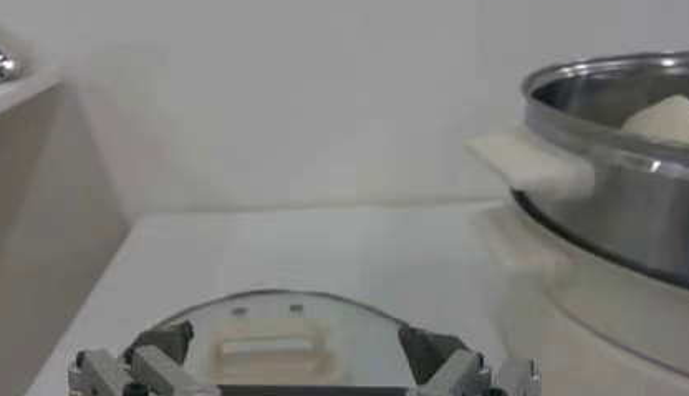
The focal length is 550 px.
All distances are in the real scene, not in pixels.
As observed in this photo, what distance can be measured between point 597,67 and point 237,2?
1.281ft

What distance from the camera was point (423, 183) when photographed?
73.5 centimetres

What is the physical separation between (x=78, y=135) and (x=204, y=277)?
285 millimetres

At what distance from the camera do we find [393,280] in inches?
22.54

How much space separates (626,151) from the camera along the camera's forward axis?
30.3 centimetres

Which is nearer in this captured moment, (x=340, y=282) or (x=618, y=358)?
(x=618, y=358)

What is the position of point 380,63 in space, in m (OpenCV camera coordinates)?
(0.040, -0.162, 0.671)

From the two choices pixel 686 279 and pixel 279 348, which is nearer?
pixel 686 279

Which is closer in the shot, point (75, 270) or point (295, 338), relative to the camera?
point (295, 338)

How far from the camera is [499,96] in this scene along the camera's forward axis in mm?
695

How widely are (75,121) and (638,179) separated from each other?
2.094 ft

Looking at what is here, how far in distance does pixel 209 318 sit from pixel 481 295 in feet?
0.862

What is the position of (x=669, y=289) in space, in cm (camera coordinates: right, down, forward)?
(16.8, 4.7, 30.3)

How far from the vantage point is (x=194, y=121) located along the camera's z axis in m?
0.688

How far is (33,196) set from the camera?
717mm

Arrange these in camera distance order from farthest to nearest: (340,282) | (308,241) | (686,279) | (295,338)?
(308,241)
(340,282)
(295,338)
(686,279)

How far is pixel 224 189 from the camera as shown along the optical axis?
2.383ft

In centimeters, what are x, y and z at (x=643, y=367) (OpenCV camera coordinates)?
(17.2, 9.8, 33.8)

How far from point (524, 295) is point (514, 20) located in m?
0.369

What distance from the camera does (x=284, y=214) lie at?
2.333 feet

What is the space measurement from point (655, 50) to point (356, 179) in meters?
0.379

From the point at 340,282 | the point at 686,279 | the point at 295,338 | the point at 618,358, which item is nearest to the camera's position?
the point at 686,279

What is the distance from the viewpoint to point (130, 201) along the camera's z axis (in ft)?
2.388
